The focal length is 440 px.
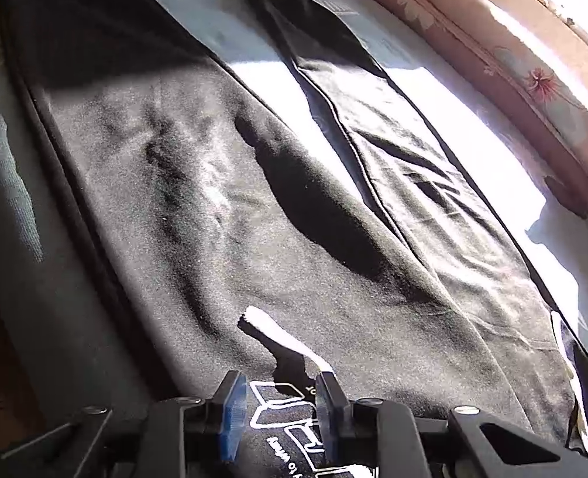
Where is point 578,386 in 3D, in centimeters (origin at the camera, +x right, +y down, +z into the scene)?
(29.6, 14.4, 36.2)

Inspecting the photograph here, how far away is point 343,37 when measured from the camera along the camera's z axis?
0.632m

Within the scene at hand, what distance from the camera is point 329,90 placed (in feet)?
1.643

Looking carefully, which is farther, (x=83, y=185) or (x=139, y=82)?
(x=139, y=82)

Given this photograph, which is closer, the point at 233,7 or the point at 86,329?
the point at 86,329

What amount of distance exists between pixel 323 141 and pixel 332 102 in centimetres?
6.3

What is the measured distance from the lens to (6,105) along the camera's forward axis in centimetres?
27.5

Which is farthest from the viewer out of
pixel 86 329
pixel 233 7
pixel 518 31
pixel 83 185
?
pixel 518 31

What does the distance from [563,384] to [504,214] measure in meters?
0.262

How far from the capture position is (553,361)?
37.6cm

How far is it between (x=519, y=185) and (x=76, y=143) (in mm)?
664

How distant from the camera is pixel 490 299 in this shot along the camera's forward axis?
15.51 inches

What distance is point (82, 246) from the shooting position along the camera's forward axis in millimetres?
237

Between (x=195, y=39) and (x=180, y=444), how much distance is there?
17.55 inches

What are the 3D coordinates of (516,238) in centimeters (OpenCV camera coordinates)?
(29.4, -0.6, 52.4)

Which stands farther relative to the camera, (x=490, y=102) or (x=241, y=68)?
(x=490, y=102)

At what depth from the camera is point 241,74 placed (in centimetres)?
43.5

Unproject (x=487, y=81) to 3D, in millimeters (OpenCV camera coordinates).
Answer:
(479, -404, 967)

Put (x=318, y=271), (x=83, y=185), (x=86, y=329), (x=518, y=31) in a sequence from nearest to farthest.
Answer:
(x=86, y=329), (x=83, y=185), (x=318, y=271), (x=518, y=31)

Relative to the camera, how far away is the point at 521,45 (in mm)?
886

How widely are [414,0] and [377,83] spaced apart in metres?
0.630

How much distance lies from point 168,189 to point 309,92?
0.818 feet

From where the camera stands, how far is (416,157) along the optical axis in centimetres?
49.9
